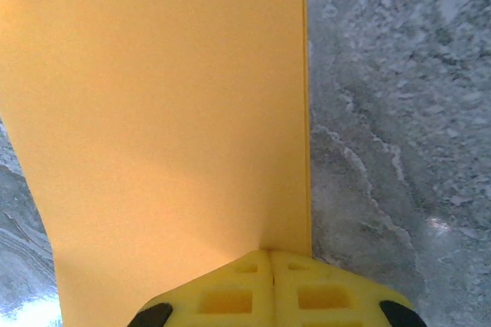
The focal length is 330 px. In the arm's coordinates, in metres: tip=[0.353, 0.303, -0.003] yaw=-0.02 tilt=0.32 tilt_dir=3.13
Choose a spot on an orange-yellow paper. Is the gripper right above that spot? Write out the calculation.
Orange-yellow paper: at (154, 77)
Spot straight below the gripper: (277, 266)
Offset right in the image ≈ -0.028 m
Offset up in the image ≈ 0.052 m
Image right, in the arm's axes = (cos(yaw), sin(yaw)) = (cos(-0.02), sin(-0.02)) = (1.000, -0.020)
Image up, in the arm's axes = (-sin(yaw), cos(yaw)) = (0.020, 1.000)
Move = offset right · image right + offset up · image up = -0.028 · (1.000, -0.020) + 0.052 · (0.020, 1.000) = (-0.027, 0.053) m
New position = tip + move = (0.353, 0.303) + (-0.027, 0.053) = (0.326, 0.356) m
Distance to move = √((-0.027)² + 0.053²) = 0.059 m
Lined up (within 0.02 m)? 0.059 ≥ 0.02, so no
